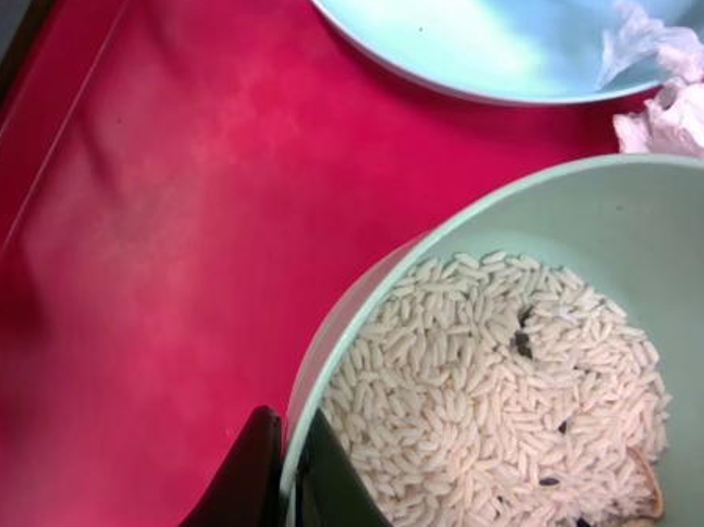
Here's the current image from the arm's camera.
If the bowl at (664,224) were pushed directly toward the centre of the photo, which way would it move in the image, left or right? left
If the robot shifts sideways to the camera's right, does it go toward or away from the bowl at (664,224)? toward
